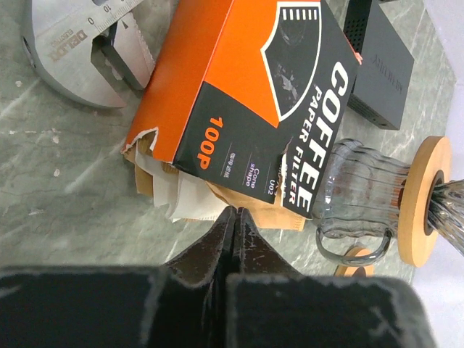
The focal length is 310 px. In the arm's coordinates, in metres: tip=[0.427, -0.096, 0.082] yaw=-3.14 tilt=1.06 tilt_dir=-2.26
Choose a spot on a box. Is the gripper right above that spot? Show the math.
Box: pixel (243, 101)
Going straight down, the gripper lands at: (205, 204)
Offset right in the picture ≈ 0.013 m
Offset up in the picture ≈ 0.052 m
Picture right, in the arm's axes = (cos(yaw), sin(yaw)) = (cos(-3.14), sin(-3.14)) = (-1.000, -0.002)
Picture up, in the arm's axes = (-sin(yaw), cos(yaw)) = (0.002, -1.000)
Move = offset right · picture right + offset up · picture up = 0.013 · (-1.000, -0.002) + 0.052 · (0.002, -1.000) = (-0.013, -0.052) m
Goal = tip + move = (0.427, -0.096) + (-0.013, -0.052) = (0.414, -0.148) m
Length of the move = √((-0.013)² + (-0.052)²) = 0.054 m
Lined up (within 0.02 m)? 0.054 ≥ 0.02, so no
